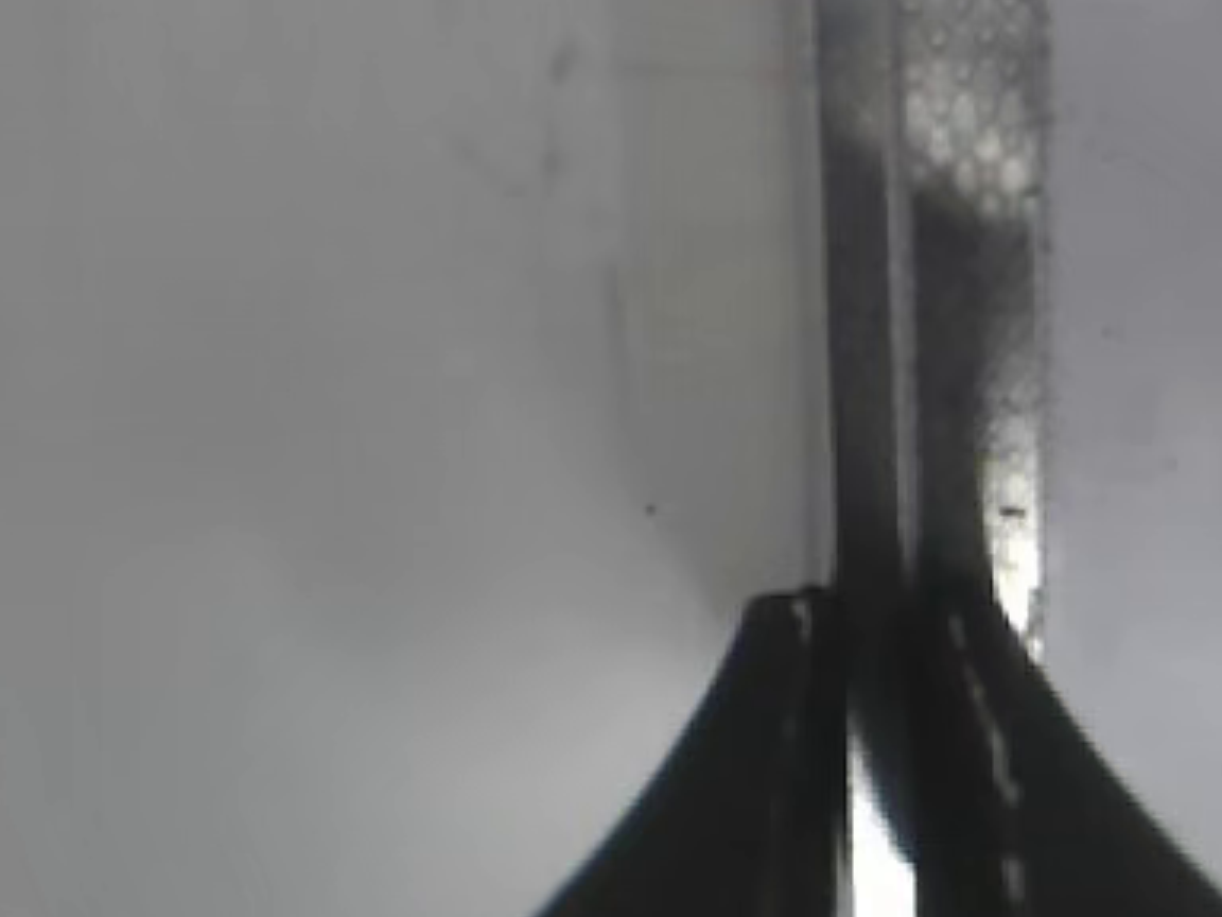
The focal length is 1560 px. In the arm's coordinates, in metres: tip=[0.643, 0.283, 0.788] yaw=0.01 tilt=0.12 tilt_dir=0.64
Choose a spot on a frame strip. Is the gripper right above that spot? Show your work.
Frame strip: at (949, 65)
Going straight down, the gripper lands at: (847, 695)
Error right in the picture ≈ 0.006 m
Error up in the picture ≈ 0.049 m
Picture right, in the arm's axes = (cos(yaw), sin(yaw)) = (cos(0.01), sin(0.01)) = (1.000, 0.010)
Picture up, in the arm's axes = (-sin(yaw), cos(yaw)) = (-0.010, 1.000)
Move = error right × picture right + error up × picture up = 0.006 × (1.000, 0.010) + 0.049 × (-0.010, 1.000) = (0.006, 0.049) m
Target = tip + move = (0.643, 0.283) + (0.006, 0.049) = (0.649, 0.332) m
Distance to move = √(0.006² + 0.049²) = 0.049 m
Lined up (within 0.02 m)? 0.049 ≥ 0.02, so no
